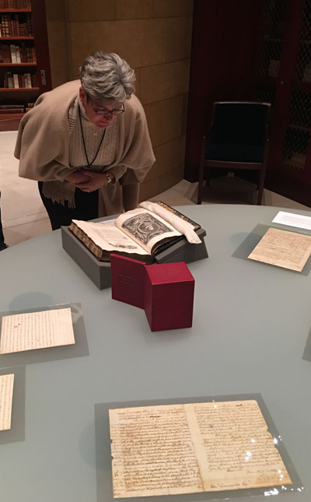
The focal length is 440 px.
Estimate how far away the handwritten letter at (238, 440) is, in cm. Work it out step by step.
Opposite edges: (185, 405), (291, 483)
Physical span ≈ 25.2 cm
Apparent span = √((291 - 185)² + (483 - 405)²) = 132 px
Distance = focal length · physical span / apparent span = 440 · 25.2 / 132 = 84.0 cm
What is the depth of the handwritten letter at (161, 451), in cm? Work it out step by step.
Opposite edges: (111, 454), (195, 455)
Physical span ≈ 15.8 cm
Apparent span = √((195 - 111)² + (455 - 454)²) = 84 px
Distance = focal length · physical span / apparent span = 440 · 15.8 / 84 = 82.8 cm
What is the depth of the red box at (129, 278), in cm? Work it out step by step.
Opposite edges: (111, 254), (143, 309)
Physical span ≈ 17.5 cm
Apparent span = √((143 - 111)² + (309 - 254)²) = 64 px
Distance = focal length · physical span / apparent span = 440 · 17.5 / 64 = 120.3 cm
